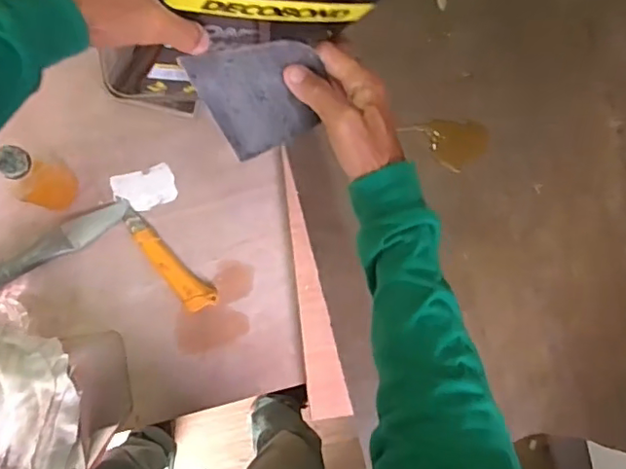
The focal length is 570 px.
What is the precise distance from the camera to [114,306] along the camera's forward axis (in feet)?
2.309

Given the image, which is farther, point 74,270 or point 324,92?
point 74,270

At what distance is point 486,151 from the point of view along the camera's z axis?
759 millimetres

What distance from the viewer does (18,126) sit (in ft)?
2.179

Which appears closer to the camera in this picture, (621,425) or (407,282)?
(407,282)

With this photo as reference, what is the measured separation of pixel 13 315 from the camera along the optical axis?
656 millimetres

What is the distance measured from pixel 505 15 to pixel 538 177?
0.735ft

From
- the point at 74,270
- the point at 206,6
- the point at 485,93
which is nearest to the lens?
the point at 206,6

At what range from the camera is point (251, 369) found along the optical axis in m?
0.716

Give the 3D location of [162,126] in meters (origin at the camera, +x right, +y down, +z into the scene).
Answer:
(-0.193, -0.137, 0.719)

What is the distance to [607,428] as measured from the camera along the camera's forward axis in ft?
2.476

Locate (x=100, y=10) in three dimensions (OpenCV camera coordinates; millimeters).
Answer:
(-126, -133, 333)

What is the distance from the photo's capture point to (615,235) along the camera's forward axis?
768mm

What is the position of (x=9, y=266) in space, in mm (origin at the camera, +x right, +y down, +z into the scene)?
(-355, 37, 653)

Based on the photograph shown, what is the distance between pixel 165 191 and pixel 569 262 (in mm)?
541

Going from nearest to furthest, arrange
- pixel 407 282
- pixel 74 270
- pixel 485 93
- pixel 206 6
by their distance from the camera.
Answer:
pixel 206 6
pixel 407 282
pixel 74 270
pixel 485 93

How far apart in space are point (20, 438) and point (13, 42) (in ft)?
0.970

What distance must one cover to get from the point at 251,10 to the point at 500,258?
1.636 ft

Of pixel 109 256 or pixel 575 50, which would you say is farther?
pixel 575 50

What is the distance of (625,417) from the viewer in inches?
29.88

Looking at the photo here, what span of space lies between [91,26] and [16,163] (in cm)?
24.4

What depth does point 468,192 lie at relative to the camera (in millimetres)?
751

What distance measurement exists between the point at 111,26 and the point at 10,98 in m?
0.073
